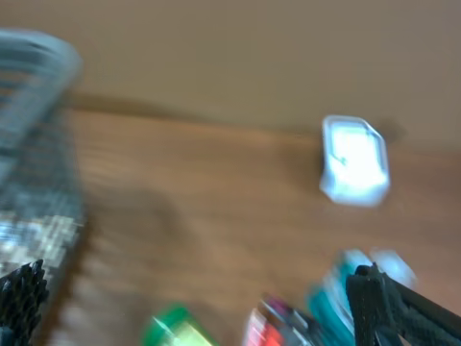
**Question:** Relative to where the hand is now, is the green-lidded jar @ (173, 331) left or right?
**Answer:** left

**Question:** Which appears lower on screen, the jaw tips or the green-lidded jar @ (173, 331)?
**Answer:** the green-lidded jar @ (173, 331)

